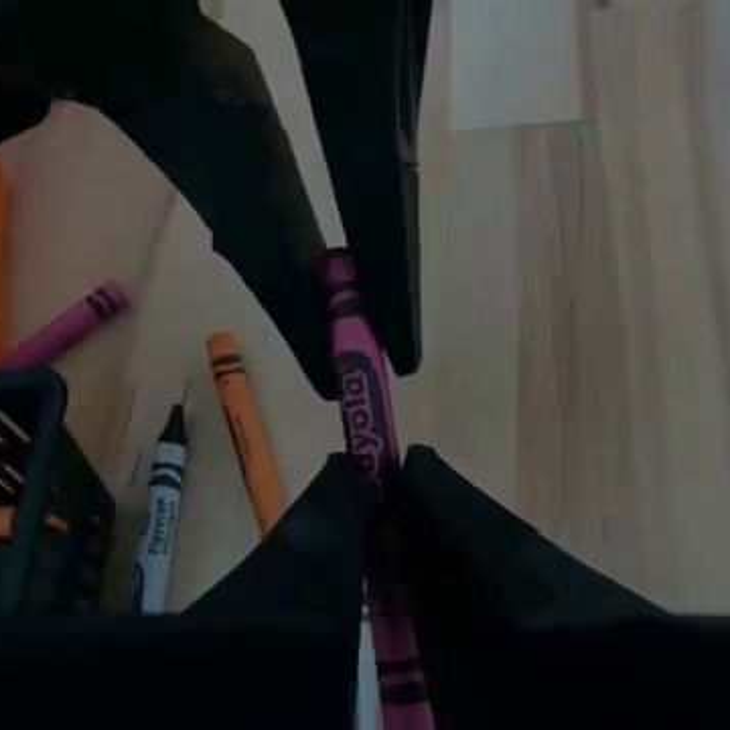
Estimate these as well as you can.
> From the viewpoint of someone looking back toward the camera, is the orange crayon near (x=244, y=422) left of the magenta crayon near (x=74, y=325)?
Yes
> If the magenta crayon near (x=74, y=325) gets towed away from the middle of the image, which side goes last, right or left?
Right
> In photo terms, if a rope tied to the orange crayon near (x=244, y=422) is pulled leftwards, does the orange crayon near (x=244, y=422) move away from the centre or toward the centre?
Away from the centre
